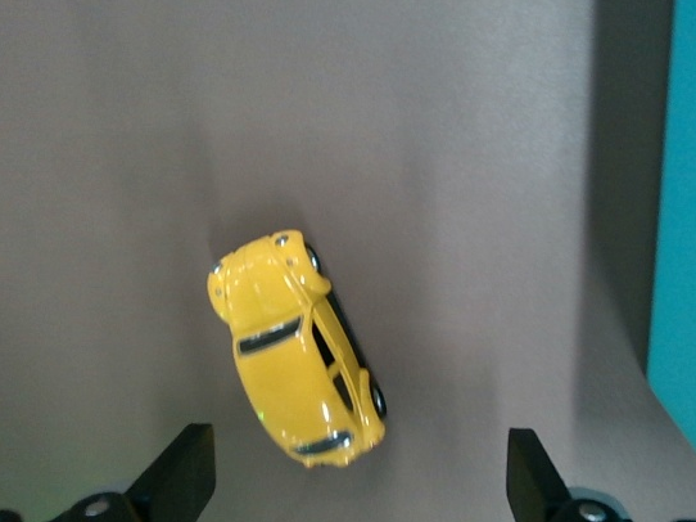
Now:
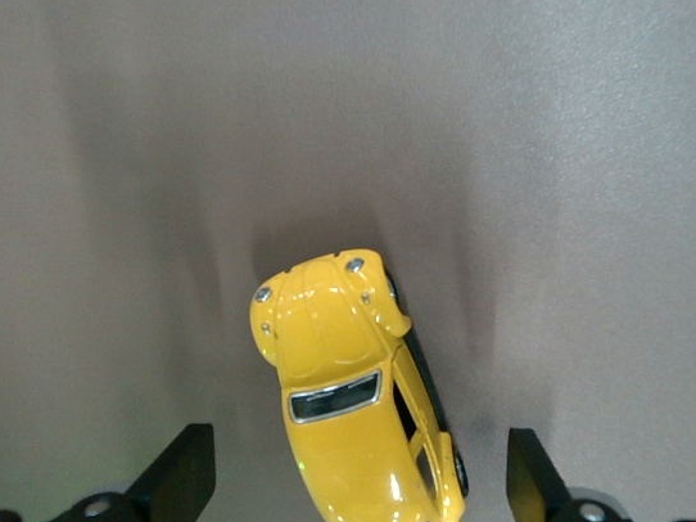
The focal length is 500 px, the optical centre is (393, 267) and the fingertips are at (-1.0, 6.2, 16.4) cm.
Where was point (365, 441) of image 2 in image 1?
[292, 366]
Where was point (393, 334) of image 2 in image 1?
[315, 291]
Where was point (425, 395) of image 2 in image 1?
[344, 338]
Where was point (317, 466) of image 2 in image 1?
[259, 388]
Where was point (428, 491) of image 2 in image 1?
[345, 405]
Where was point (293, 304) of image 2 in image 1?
[238, 274]
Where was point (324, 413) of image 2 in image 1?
[261, 348]
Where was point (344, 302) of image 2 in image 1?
[275, 269]
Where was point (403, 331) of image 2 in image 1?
[324, 290]
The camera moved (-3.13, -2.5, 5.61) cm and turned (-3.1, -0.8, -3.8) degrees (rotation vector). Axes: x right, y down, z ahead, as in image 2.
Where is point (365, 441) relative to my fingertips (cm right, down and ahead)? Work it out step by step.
Same point in image 1: (292, 366)
Lens distortion: small
Corrected for the turn = (292, 366) rotated by (3.1, 0.8, 3.8) degrees = (295, 331)
Shift in y = 331 - 441 = -110 px
Pixels from centre = 331 - 267 = 64 px
Depth = (focal length × move down - pixels from centre × move ahead) / shift = (500 × (-2.5) - 64 × 5.61) / (-110) = (-1250 - 359.04) / (-110) = -1609.04 / (-110) = 14.6 cm
Right of the camera = (x - centre x) × depth / focal length = (365 - 393) × 14.6 / 500 = -0.8 cm
Down from the camera = (y - centre y) × depth / focal length = (441 - 267) × 14.6 / 500 = 5.1 cm
Offset = (right, down, depth) - fingertips = (-0.8, 5.1, 14.6) - (-1.0, 6.2, 16.4) = (0.2, -1.1, -1.8) cm
Between the fingers? maybe
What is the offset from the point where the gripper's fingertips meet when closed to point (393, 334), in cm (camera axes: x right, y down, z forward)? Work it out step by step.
Same point in image 1: (315, 291)
Lens distortion: small
Corrected for the turn = (315, 291) rotated by (3.1, 0.8, 3.8) degrees = (322, 259)
Shift in y = 259 - 334 = -75 px
Pixels from centre = 259 - 267 = -8 px
Depth = (focal length × move down - pixels from centre × move ahead) / shift = (500 × (-2.5) - (-8) × 5.61) / (-75) = (-1250 - (-44.88)) / (-75) = -1205.12 / (-75) = 16.1 cm
Right of the camera = (x - centre x) × depth / focal length = (393 - 393) × 16.1 / 500 = 0.0 cm
Down from the camera = (y - centre y) × depth / focal length = (334 - 267) × 16.1 / 500 = 2.2 cm
Offset = (right, down, depth) - fingertips = (0.0, 2.2, 16.1) - (-1.0, 6.2, 16.4) = (1.0, -4.0, -0.3) cm
Between the fingers? no
